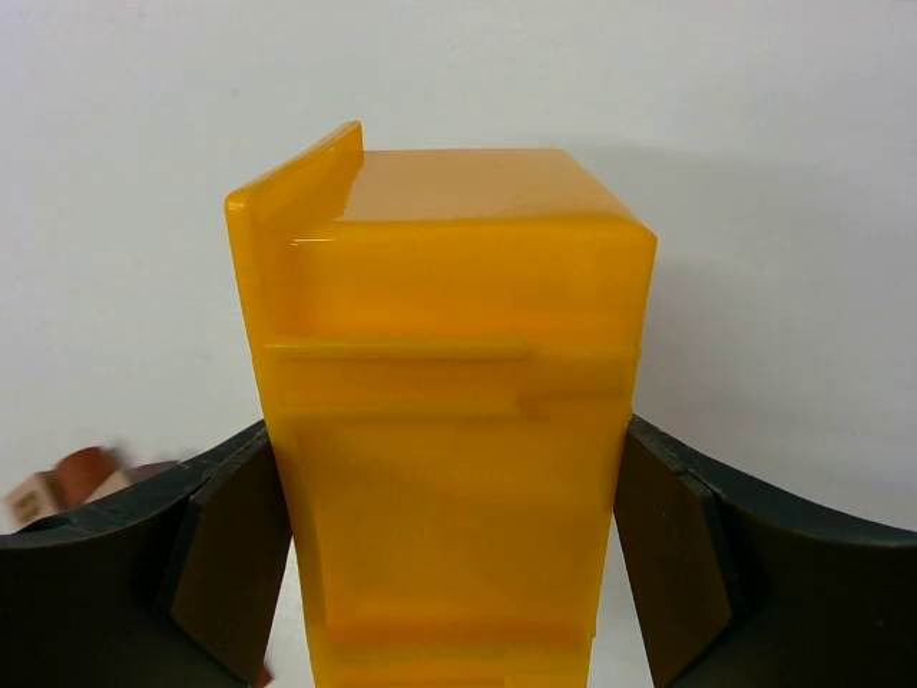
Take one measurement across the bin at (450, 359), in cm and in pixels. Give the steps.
Physical size ~ 7.8 cm
Opposite edges: (262, 404), (632, 404)
Size in pixels = 632 - 262 = 370 px
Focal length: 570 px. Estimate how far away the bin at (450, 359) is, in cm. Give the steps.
Distance = focal length * physical size / size in pixels = 570 * 7.8 / 370 = 12.0 cm
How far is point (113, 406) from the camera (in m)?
0.38
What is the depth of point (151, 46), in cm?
40.2
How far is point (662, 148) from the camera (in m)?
0.30
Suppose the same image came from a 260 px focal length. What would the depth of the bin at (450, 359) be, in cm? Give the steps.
Distance = focal length * physical size / size in pixels = 260 * 7.8 / 370 = 5.5 cm
